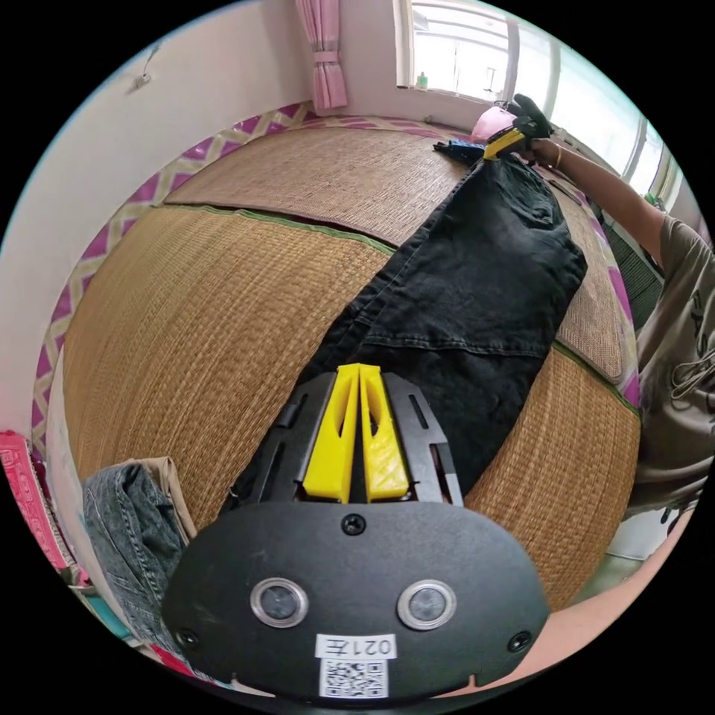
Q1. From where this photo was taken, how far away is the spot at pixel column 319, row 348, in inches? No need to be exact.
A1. about 12 in

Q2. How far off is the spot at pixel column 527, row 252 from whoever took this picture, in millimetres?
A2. about 341 mm

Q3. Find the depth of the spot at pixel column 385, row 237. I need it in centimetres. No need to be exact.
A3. about 39 cm

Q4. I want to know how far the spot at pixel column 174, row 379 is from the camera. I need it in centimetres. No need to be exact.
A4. about 31 cm

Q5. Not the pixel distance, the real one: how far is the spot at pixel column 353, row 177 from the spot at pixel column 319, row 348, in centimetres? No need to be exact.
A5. about 64 cm

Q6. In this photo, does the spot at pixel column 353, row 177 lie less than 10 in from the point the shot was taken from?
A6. no

